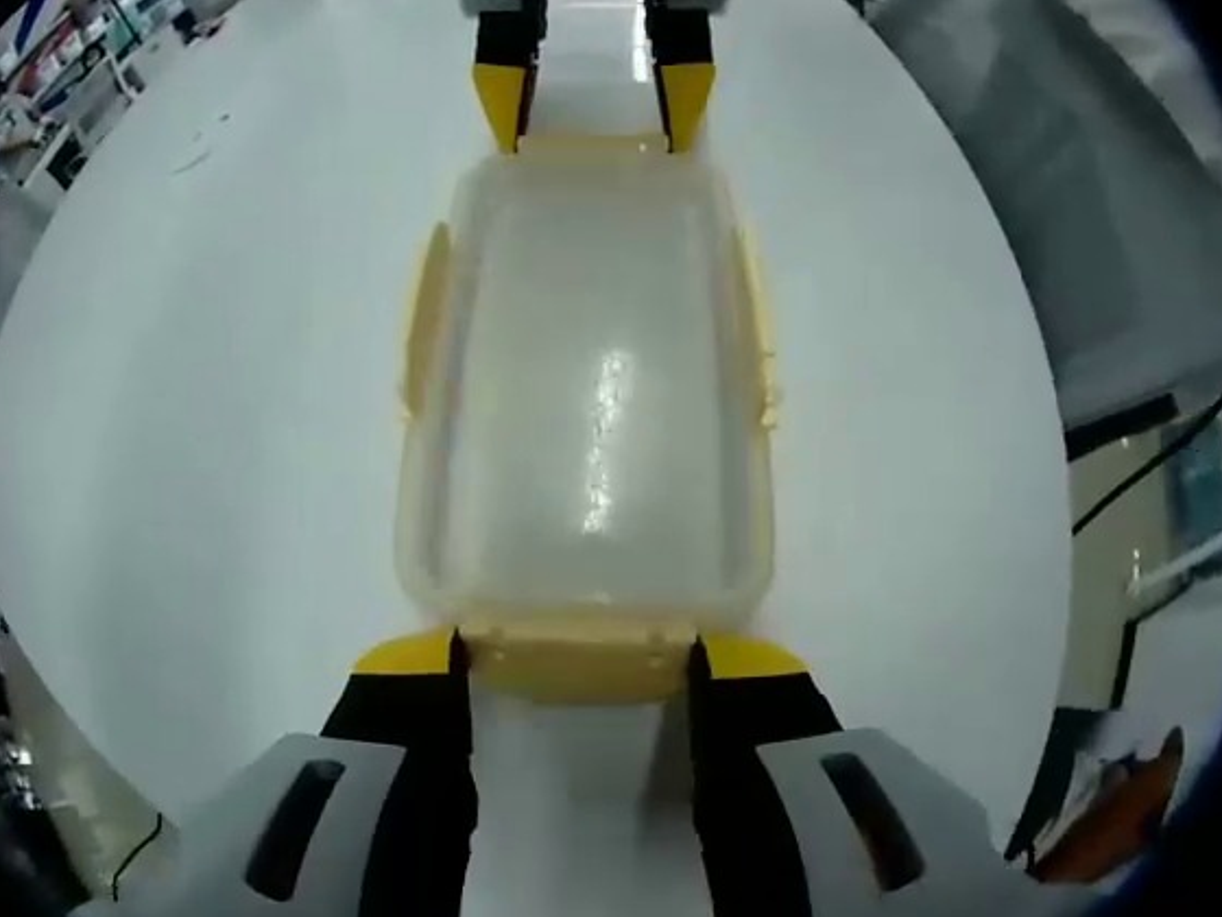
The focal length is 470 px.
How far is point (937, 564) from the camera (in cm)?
12.9
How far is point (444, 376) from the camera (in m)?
0.149
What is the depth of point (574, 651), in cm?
10.3
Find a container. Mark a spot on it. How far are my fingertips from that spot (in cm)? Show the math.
Where the fingertips would meet: pixel (570, 594), depth ≈ 12.4 cm
Container: pixel (583, 492), depth ≈ 13.5 cm
Ahead = object depth - fingertip depth = 13.5 - 12.4 = 1.1 cm
Right of the fingertips ≈ 0.4 cm
Down from the fingertips ≈ -2.8 cm
Total distance = sqrt(ahead^2 + right^2 + down^2) = sqrt(1.1^2 + 0.4^2 + (-2.8)^2) = 3.0 cm
